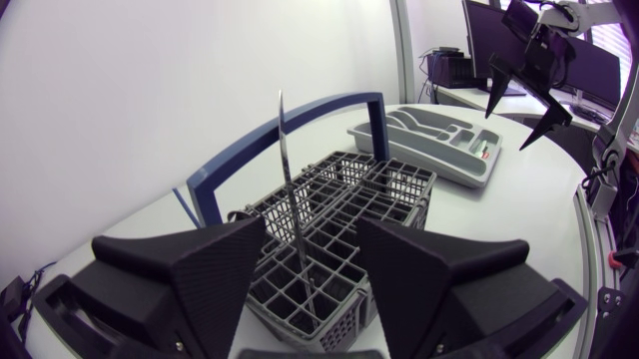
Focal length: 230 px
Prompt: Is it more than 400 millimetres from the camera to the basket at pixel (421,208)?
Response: nope

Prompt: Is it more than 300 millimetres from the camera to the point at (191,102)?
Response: yep

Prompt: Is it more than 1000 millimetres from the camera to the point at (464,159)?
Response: nope

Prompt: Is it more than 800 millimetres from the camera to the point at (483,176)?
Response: nope

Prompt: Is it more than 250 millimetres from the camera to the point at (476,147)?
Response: yep

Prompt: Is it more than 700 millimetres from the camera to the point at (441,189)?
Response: nope

